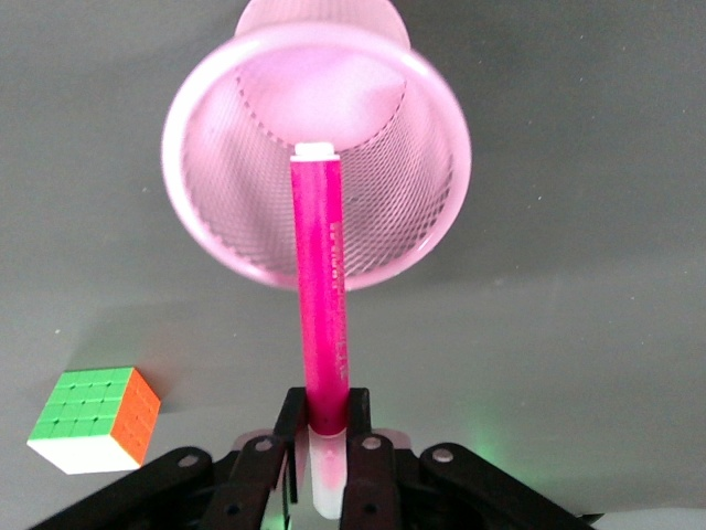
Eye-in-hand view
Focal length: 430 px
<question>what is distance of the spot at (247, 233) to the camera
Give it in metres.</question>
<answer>I'd estimate 0.158 m.</answer>
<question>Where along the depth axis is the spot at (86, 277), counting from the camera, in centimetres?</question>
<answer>Roughly 27.9 cm.</answer>
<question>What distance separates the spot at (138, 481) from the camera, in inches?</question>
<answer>The depth is 4.0 in.</answer>
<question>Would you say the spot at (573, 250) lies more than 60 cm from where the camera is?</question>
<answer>No.</answer>
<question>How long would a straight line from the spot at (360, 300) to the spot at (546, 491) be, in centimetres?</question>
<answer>Looks like 49.9 cm.</answer>
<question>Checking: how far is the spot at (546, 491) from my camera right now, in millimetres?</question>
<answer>Its depth is about 607 mm.</answer>
